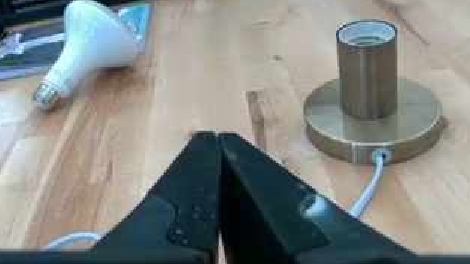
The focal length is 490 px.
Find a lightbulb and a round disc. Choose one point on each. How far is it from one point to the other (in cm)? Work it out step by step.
Lightbulb: at (100, 46), depth ≈ 49.2 cm
Round disc: at (345, 136), depth ≈ 32.6 cm
Difference across the image ≈ 20.1 cm
Depth difference = 49.2 - 32.6 = 16.6 cm
Distance = sqrt(difference across the image^2 + depth difference^2) = sqrt(20.1^2 + 16.6^2) = 26.1 cm
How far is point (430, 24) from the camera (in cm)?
47.3
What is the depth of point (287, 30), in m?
0.525
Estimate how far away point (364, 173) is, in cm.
31.6
